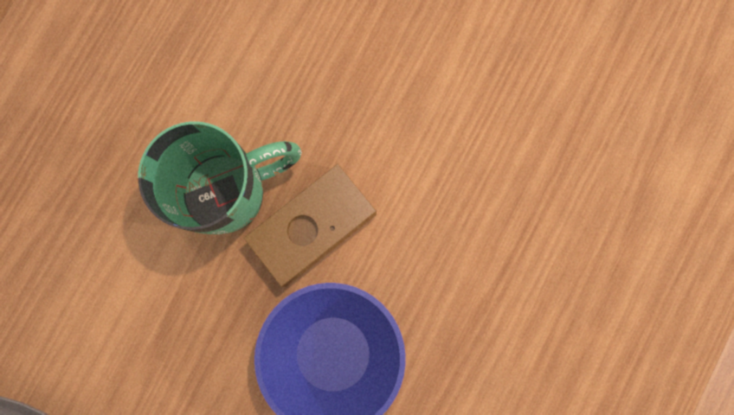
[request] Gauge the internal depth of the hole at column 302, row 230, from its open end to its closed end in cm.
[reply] 1 cm
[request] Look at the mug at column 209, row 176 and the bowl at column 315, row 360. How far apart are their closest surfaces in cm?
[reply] 6 cm
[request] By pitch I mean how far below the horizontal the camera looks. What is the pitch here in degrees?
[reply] 83°
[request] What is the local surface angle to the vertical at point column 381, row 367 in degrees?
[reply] 36°
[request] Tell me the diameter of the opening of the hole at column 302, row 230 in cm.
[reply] 2 cm
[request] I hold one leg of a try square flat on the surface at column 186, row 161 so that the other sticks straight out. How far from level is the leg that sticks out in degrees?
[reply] 5°
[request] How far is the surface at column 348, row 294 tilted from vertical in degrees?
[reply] 32°
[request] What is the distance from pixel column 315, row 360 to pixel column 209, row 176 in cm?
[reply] 17 cm
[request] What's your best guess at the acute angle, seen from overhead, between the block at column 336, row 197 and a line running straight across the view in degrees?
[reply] 39°
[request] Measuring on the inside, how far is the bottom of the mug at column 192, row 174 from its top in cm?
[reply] 9 cm
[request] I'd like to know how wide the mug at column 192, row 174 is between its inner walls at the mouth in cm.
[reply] 7 cm
